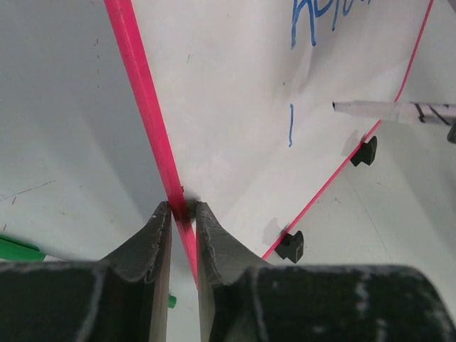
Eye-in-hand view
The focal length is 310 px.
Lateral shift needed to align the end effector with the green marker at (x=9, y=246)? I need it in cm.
Left: 12 centimetres
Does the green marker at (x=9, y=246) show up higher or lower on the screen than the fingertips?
Lower
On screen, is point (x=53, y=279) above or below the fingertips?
Below
